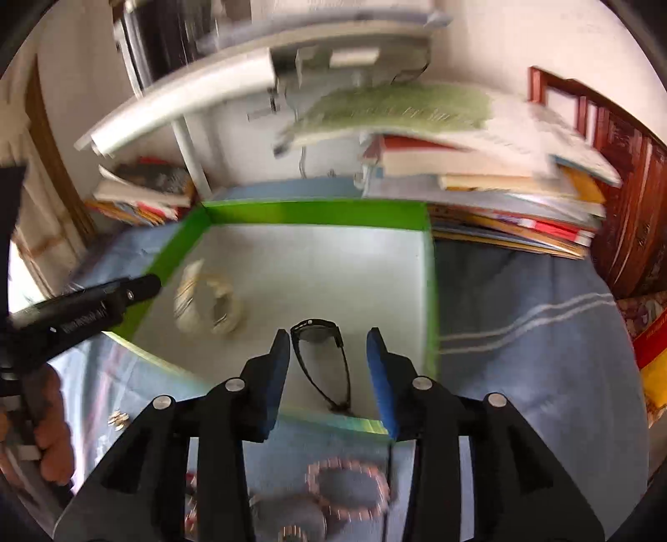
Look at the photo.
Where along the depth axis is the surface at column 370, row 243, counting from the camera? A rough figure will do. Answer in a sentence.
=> Its depth is about 0.27 meters.
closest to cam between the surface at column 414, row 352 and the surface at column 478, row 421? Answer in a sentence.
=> The surface at column 478, row 421 is nearer the lens.
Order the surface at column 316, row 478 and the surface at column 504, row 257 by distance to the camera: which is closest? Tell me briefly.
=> The surface at column 316, row 478, it seems.
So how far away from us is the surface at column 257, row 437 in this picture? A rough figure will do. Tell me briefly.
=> Estimated at 0.06 meters.
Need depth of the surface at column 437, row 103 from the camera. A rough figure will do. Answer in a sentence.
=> That's 0.19 meters.
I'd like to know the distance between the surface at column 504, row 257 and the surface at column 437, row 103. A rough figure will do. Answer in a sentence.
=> It's about 0.18 meters.
